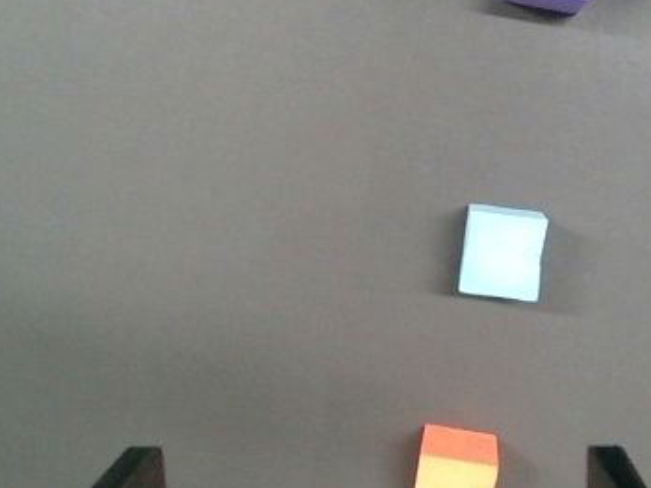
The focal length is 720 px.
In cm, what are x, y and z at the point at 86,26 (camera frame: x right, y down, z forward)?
(-20.0, -18.4, 62.4)

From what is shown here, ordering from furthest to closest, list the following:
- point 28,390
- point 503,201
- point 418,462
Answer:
point 28,390, point 418,462, point 503,201

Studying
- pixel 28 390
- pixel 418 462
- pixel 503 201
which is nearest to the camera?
pixel 503 201

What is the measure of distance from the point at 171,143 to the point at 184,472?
0.289 metres

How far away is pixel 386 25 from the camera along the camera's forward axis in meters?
0.574

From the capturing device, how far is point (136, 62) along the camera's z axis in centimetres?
61.9

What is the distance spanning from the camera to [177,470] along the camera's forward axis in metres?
0.660

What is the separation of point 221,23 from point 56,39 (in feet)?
0.476

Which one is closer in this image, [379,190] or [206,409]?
[379,190]

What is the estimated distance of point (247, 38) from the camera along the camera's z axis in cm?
59.8

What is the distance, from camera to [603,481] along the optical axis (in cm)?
13.1

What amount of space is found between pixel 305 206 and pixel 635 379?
0.309 m

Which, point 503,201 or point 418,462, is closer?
point 503,201

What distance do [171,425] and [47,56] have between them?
1.102ft

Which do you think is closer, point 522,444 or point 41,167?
point 522,444

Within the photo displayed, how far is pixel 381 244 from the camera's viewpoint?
1.960ft

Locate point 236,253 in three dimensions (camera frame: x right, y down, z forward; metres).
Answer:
(-0.074, 0.007, 0.623)

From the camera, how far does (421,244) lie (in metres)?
0.591

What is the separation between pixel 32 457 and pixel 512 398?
43.4 cm

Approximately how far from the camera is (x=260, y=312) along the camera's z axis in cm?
62.6

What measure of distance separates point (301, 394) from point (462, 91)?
290 mm

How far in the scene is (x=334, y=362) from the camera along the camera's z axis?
0.619 meters

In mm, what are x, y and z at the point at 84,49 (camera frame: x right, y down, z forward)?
(-202, -165, 627)
